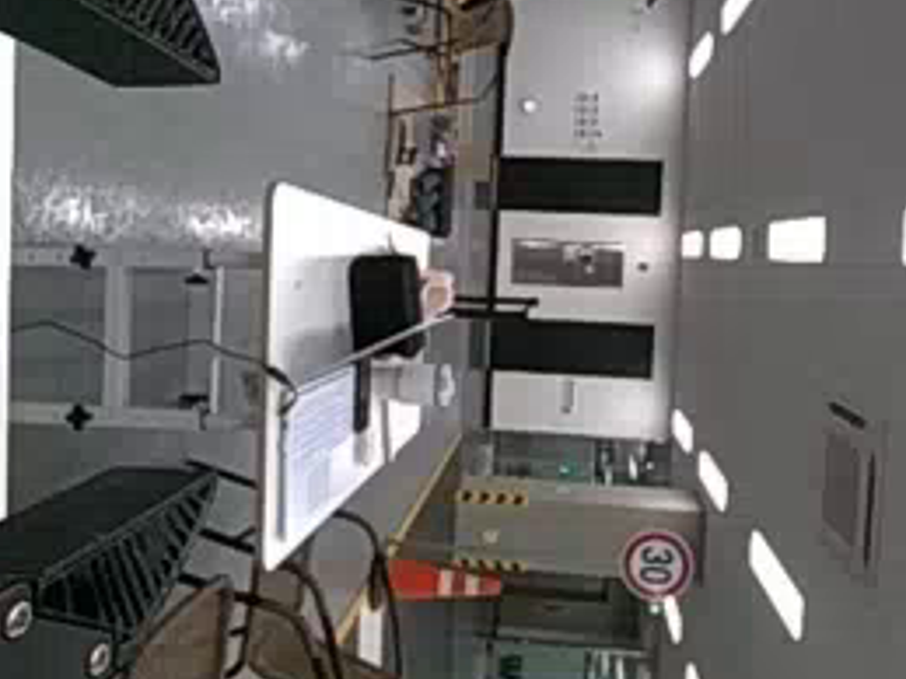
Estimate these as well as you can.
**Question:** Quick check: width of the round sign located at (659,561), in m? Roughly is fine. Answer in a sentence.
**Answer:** Measured across, the round sign located at (659,561) comes to 0.41 meters.

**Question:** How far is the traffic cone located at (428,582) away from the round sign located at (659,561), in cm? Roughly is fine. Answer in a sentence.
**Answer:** The estimated distance from the round sign located at (659,561) to the traffic cone located at (428,582) is 144 centimeters.

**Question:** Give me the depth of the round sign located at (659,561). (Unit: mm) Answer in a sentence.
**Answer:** Looking through the camera, the round sign located at (659,561) is about 4727 millimeters away.

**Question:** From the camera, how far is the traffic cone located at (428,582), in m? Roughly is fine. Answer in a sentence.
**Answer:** Relative to the camera, the traffic cone located at (428,582) sits at a depth of 4.61 meters.

